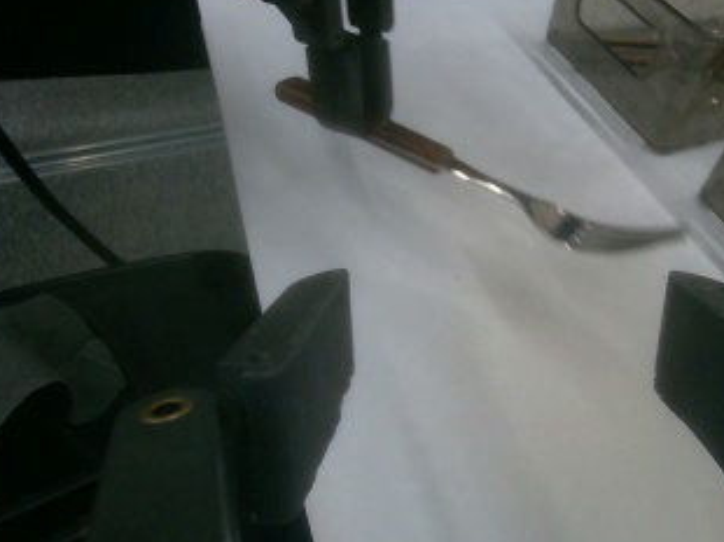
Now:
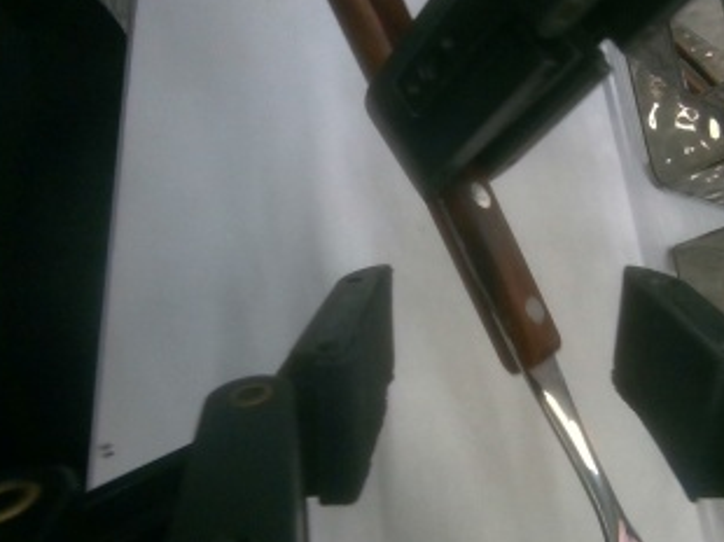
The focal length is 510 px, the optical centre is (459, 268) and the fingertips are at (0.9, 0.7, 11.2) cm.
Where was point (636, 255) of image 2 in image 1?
[663, 216]
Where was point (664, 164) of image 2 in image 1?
[655, 135]
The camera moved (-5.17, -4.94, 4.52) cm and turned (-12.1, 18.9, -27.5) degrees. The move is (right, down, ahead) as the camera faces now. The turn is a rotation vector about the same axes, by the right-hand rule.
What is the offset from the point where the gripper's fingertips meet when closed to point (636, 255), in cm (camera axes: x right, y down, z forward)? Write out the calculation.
In image 1: (663, 216)
Lens distortion: small
Without the rotation = (663, 216) rotated by (12.1, -18.9, 27.5) degrees = (519, 173)
Shift in x = 519 - 636 = -117 px
Pixels from centre = 519 - 459 = 60 px
Depth = (focal length * move right - pixels from centre * move ahead) / shift = (510 * (-5.17) - 60 * 4.52) / (-117) = (-2636.7 - 271.2) / (-117) = -2907.9 / (-117) = 24.9 cm
Right of the camera = (x - centre x) * depth / focal length = (636 - 459) * 24.9 / 510 = 8.6 cm
Down from the camera = (y - centre y) * depth / focal length = (255 - 268) * 24.9 / 510 = -0.6 cm
From the fingertips = (right, down, depth) - fingertips = (8.6, -0.6, 24.9) - (0.9, 0.7, 11.2) = (7.7, -1.3, 13.7) cm
Would the fingertips close on that exact spot? no
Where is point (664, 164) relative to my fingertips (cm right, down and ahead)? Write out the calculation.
In image 1: (655, 135)
Lens distortion: small
Without the rotation = (655, 135) rotated by (12.1, -18.9, 27.5) degrees = (552, 100)
Shift in x = 552 - 664 = -112 px
Pixels from centre = 552 - 459 = 93 px
Depth = (focal length * move right - pixels from centre * move ahead) / shift = (510 * (-5.17) - 93 * 4.52) / (-112) = (-2636.7 - 420.36) / (-112) = -3057.06 / (-112) = 27.3 cm
Right of the camera = (x - centre x) * depth / focal length = (664 - 459) * 27.3 / 510 = 11.0 cm
Down from the camera = (y - centre y) * depth / focal length = (164 - 268) * 27.3 / 510 = -5.6 cm
From the fingertips = (right, down, depth) - fingertips = (11.0, -5.6, 27.3) - (0.9, 0.7, 11.2) = (10.1, -6.3, 16.1) cm
Would the fingertips close on that exact spot? no
